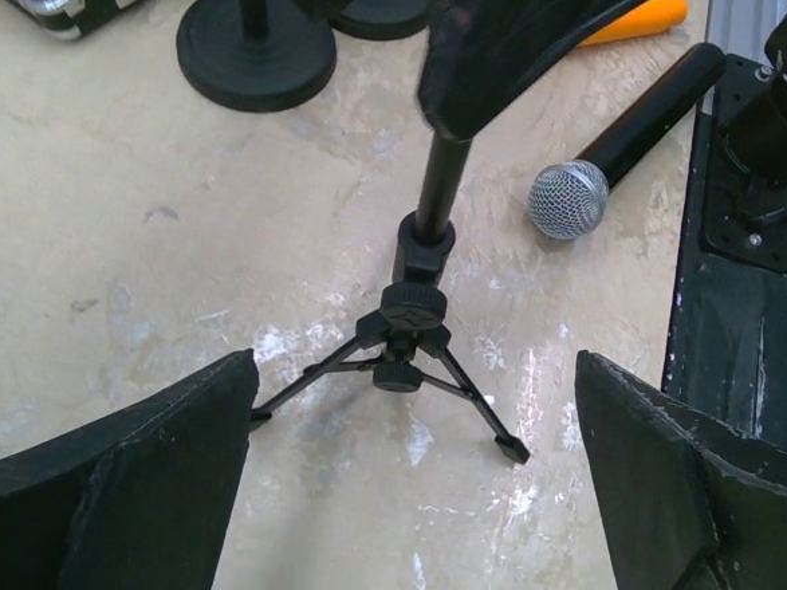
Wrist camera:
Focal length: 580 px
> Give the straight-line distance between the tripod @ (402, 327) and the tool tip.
8.2 cm
